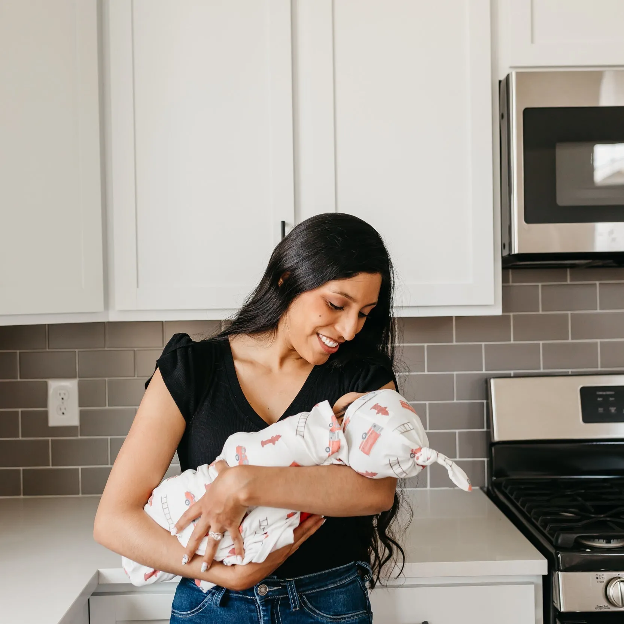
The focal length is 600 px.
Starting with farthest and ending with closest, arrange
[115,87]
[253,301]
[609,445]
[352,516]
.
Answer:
[609,445] → [115,87] → [253,301] → [352,516]

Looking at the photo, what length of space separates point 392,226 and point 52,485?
134cm

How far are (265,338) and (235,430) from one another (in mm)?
212

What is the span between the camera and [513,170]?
4.96 ft

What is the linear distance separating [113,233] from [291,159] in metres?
0.50

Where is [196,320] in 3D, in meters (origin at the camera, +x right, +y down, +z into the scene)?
(-0.33, 0.02, 1.68)

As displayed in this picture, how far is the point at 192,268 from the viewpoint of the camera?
60.8 inches

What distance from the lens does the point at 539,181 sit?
1.51 m

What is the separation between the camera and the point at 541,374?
6.29 feet

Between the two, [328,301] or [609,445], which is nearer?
[328,301]

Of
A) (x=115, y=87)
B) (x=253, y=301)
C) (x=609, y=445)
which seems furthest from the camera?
(x=609, y=445)

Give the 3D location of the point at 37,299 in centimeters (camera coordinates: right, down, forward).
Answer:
(-66, -3, 144)

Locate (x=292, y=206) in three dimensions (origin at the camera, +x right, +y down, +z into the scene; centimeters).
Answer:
(-5, -27, 153)

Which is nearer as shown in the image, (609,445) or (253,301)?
(253,301)

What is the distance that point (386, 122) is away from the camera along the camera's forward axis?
1.54m

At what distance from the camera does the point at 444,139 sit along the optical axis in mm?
1544

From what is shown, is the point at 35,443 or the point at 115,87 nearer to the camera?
the point at 115,87

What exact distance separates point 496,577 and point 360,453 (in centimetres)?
68

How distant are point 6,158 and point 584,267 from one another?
166 centimetres

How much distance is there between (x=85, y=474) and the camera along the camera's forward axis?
190 cm

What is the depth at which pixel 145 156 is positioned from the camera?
60.4 inches

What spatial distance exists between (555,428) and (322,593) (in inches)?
41.2

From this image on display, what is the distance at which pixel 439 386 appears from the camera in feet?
6.30
